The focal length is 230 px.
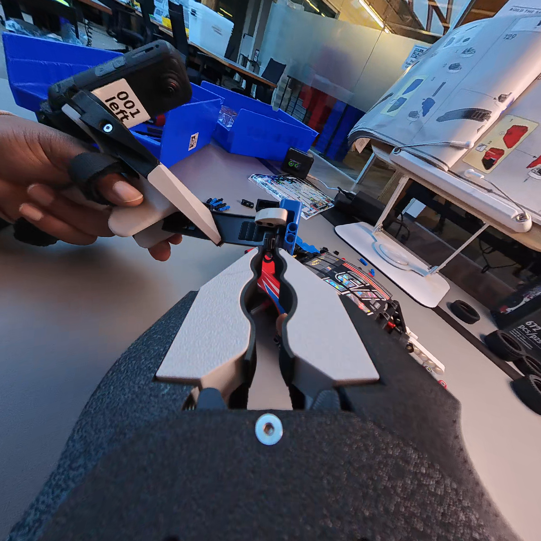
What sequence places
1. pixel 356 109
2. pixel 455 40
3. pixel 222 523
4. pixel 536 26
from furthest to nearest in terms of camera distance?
1. pixel 356 109
2. pixel 455 40
3. pixel 536 26
4. pixel 222 523

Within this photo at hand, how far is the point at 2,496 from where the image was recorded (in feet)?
0.351

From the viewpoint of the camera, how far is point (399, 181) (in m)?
0.408

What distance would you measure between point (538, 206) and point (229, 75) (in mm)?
3960

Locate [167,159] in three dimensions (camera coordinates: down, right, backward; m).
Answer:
(-0.186, -0.173, -0.379)

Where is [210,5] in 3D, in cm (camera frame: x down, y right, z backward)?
(-473.8, -106.4, -405.4)

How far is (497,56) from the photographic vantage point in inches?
11.91

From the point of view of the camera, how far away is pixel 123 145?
0.152m

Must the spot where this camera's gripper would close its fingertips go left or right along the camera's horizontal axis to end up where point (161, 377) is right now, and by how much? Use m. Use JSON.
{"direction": "left", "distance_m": 0.031}

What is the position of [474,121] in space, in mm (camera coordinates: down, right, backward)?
(-205, 280, -312)

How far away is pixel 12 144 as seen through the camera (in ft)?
0.484

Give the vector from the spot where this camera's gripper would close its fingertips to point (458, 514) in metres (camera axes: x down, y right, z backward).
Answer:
(0.056, 0.032, 0.114)

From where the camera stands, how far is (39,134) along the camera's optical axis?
15.2cm

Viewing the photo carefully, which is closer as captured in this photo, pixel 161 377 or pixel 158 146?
pixel 161 377

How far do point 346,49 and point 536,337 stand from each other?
513.0 cm

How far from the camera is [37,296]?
0.575 ft

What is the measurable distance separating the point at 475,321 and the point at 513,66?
359 millimetres

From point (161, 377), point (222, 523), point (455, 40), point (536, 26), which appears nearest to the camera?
point (222, 523)

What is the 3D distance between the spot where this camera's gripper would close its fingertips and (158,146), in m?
0.295

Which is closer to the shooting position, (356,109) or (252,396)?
(252,396)

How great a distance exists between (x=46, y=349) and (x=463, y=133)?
51.4 centimetres

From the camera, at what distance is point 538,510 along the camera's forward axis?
7.59 inches

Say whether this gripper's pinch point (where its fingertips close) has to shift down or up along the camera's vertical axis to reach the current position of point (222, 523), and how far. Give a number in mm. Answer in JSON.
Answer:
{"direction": "down", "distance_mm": 57}

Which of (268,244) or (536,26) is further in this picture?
(536,26)

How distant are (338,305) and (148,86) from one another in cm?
24.5

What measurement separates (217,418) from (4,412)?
0.531 feet

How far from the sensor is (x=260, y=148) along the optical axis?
0.611m
